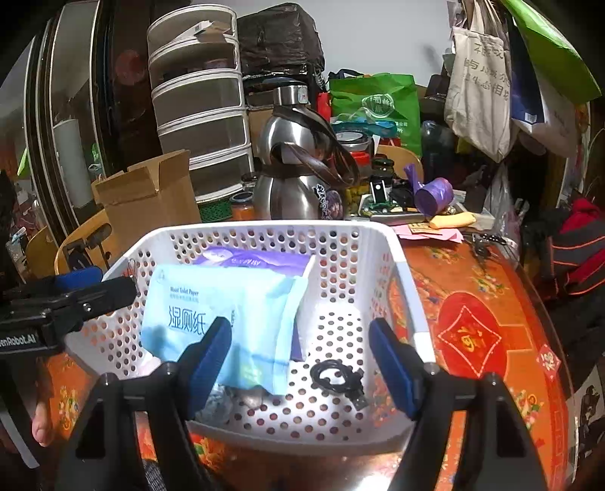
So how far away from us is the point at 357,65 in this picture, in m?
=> 0.865 m
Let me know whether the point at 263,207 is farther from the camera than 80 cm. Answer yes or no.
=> no
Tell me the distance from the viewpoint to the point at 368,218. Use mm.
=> 439 mm
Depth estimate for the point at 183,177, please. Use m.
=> 0.428 m
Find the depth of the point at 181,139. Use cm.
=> 42.8 cm
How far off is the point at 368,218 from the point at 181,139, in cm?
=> 44.7 cm
